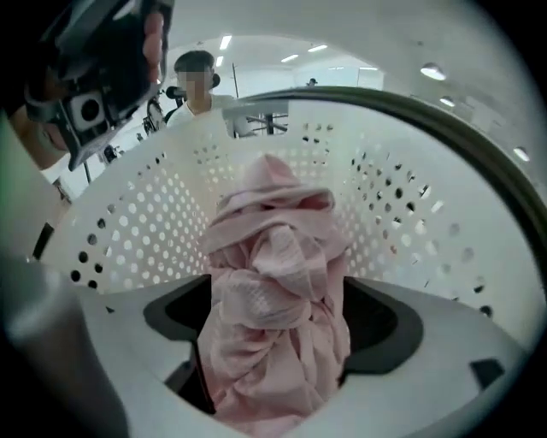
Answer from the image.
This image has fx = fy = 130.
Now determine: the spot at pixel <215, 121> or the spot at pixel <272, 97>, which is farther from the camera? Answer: The spot at pixel <272, 97> is farther.
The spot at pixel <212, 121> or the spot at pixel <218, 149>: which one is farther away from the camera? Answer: It's the spot at pixel <218, 149>.
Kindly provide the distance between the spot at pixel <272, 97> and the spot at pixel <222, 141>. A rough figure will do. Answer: Around 80 cm, point to point.
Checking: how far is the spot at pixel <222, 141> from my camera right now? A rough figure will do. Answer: Close to 16 cm.
